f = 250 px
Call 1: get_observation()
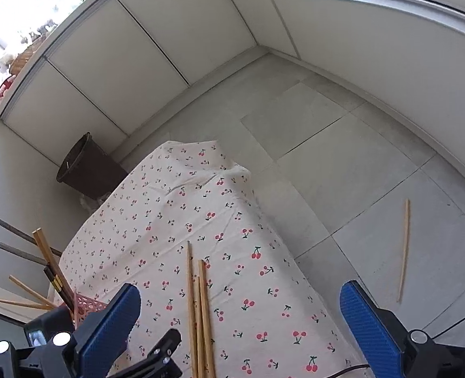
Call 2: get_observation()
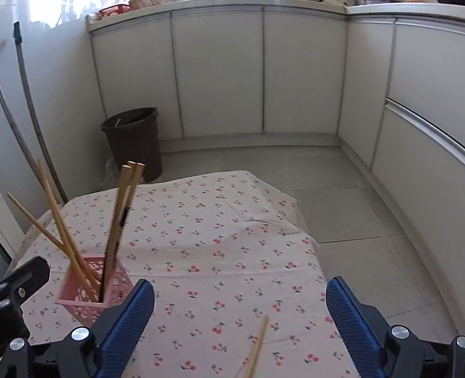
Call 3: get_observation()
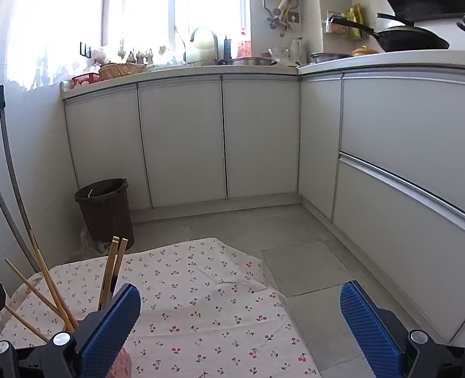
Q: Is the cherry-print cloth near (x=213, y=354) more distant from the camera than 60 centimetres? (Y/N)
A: N
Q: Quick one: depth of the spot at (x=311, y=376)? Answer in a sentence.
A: The camera is separated from the spot at (x=311, y=376) by 26.7 centimetres.
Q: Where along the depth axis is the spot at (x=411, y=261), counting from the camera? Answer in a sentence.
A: The spot at (x=411, y=261) lies at roughly 57.4 centimetres from the camera.
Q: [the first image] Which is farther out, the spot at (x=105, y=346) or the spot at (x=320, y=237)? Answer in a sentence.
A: Of the spot at (x=105, y=346) and the spot at (x=320, y=237), the one farther from the camera is the spot at (x=320, y=237).
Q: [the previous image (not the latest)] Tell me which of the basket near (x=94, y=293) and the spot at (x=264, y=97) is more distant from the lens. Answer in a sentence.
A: When the basket near (x=94, y=293) and the spot at (x=264, y=97) are compared by camera distance, the farther is the spot at (x=264, y=97).
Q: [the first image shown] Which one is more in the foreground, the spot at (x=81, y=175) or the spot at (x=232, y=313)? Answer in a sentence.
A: Of the spot at (x=81, y=175) and the spot at (x=232, y=313), the shallower in depth is the spot at (x=232, y=313).
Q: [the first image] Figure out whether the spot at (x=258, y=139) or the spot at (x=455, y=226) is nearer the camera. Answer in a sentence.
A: For the spot at (x=455, y=226) versus the spot at (x=258, y=139), closer to the camera is the spot at (x=455, y=226).
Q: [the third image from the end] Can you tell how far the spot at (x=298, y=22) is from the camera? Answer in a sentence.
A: The spot at (x=298, y=22) has a depth from the camera of 65.9 centimetres.
